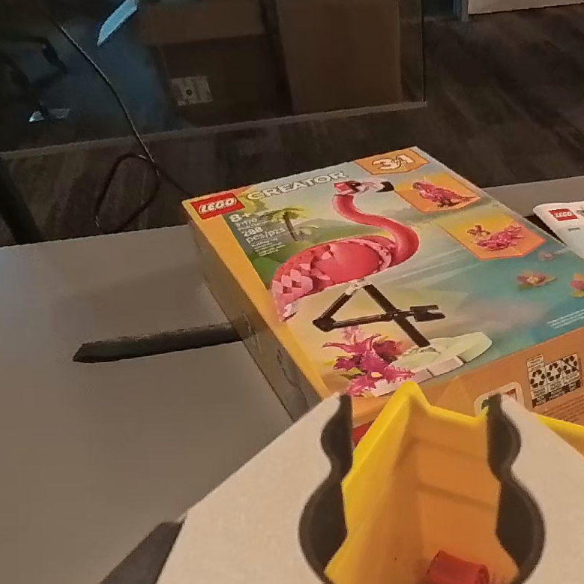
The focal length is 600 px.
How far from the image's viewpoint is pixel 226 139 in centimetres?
279.5

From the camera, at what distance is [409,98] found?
9.657ft

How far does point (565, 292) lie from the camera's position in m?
0.328

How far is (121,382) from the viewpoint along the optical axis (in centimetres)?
42.6

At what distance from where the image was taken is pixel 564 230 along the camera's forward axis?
0.496 meters
